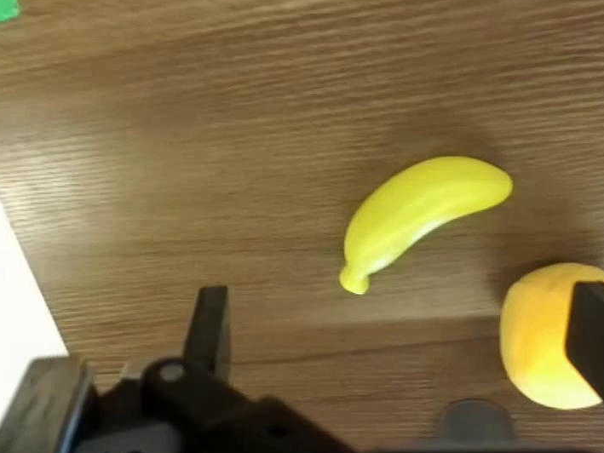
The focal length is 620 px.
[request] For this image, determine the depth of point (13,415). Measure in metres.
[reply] 0.101 metres.
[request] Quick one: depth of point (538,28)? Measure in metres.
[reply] 0.283 metres.
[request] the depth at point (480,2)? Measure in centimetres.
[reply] 28.3 centimetres.
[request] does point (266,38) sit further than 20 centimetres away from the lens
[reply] Yes.
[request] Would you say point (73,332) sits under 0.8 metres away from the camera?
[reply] Yes.
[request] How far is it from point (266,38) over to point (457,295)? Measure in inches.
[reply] 6.8 inches.
